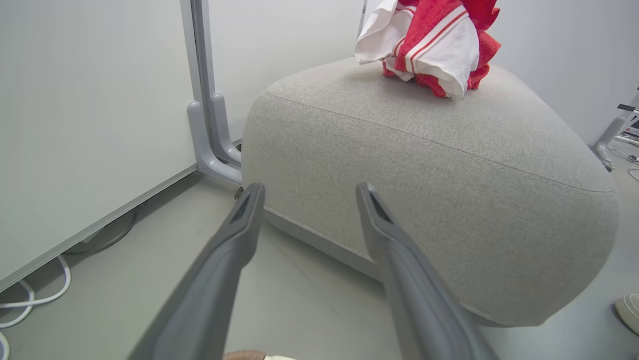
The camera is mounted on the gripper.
### How far does the camera sit from the point at (98,337)? A rough figure will do. Answer in a sentence.
From the lens, the point at (98,337) is about 37 cm away.

### Looking at this photo, what's the depth of the point at (342,343)? A rough figure will do. Answer in a sentence.
The point at (342,343) appears at a camera distance of 41 cm.

### Is the point at (258,105) more distant from the camera than 30 cm? (Y/N)
Y

### Of the point at (162,173) and the point at (565,105), which sits deeper in the scene? Answer in a sentence.
Of the point at (162,173) and the point at (565,105), the one sitting further away is the point at (565,105).

### Is the point at (541,261) more in the foreground than the point at (529,18)? (Y/N)
Y

